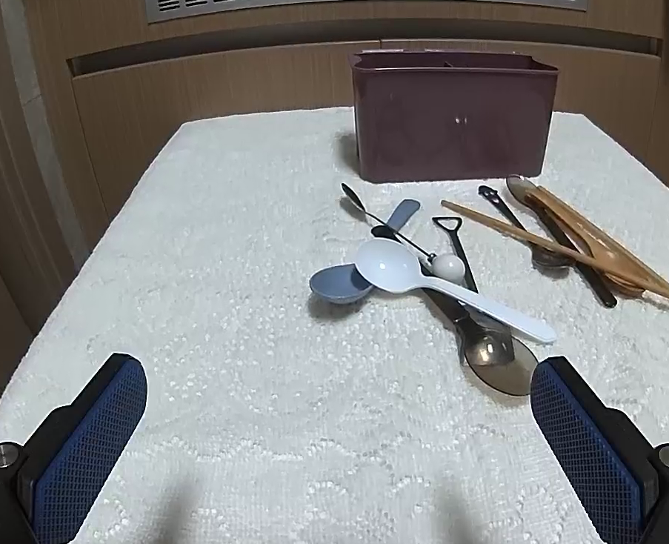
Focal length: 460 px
> between the surface at (152,267) and the surface at (230,183) which is further from camera
surface at (230,183)
> does the camera sit more than 5.2 inches from the surface at (401,300)
Answer yes or no.
Yes
> How far from the camera would you say the surface at (3,446) is in inches? Leave out the unit.
2.7
> Check which of the surface at (318,104) and the surface at (172,151) is farther from the camera.
surface at (318,104)
> Kindly provide the distance between the surface at (401,300) and the surface at (433,242). In inches, please. Leave out the unit.
2.7
